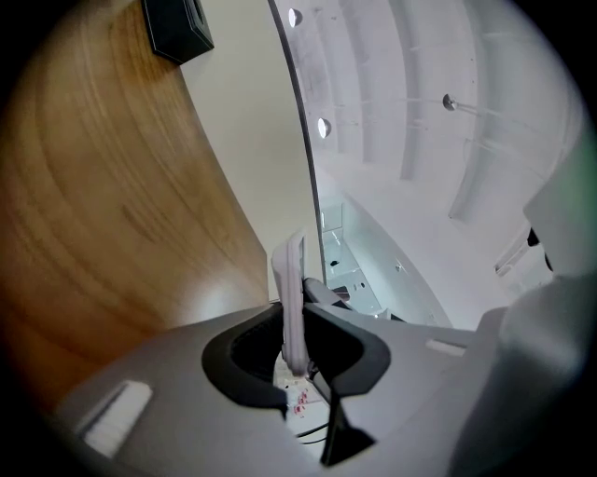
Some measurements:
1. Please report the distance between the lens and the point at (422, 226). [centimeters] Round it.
173 cm.
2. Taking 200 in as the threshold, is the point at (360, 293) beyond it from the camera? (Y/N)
N.
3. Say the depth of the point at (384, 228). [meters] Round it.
1.95 m.
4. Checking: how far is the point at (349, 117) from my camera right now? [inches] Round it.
118 in.
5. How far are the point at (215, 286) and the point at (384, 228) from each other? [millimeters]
2296 mm.
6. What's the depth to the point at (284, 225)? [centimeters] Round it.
54 cm.
